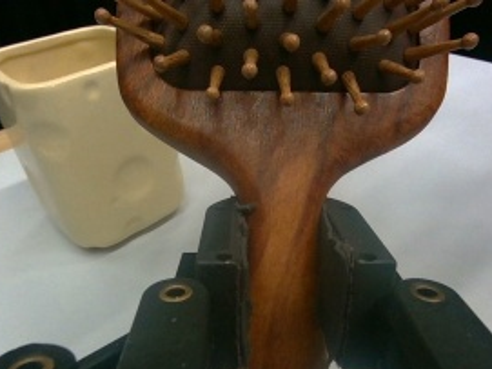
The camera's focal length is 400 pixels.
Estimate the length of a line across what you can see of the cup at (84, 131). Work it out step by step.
Actual size ≈ 13.0 cm
Edge pixels: (38, 38), (134, 232)
Size in pixels = √((134 - 38)² + (232 - 38)²) = 216 px
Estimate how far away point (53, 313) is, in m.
0.220
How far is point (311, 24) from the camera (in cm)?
8.1
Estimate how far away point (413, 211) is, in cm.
26.9
